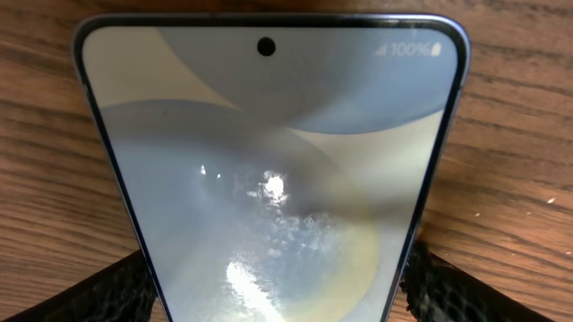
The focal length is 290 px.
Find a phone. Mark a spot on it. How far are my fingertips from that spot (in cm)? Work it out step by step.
Where the fingertips would meet: pixel (284, 264), depth ≈ 9.5 cm
Phone: pixel (273, 114), depth ≈ 6.5 cm
Forward = object depth − fingertip depth = 6.5 − 9.5 = -3.0 cm
Right of the fingertips ≈ -0.2 cm
Down from the fingertips ≈ -4.4 cm
Straight-line distance = √(forward² + right² + down²) = √((-3.0)² + (-0.2)² + (-4.4)²) = 5.3 cm
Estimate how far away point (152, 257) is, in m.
0.089
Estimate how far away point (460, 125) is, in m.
0.071
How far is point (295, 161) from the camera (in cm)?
7.1
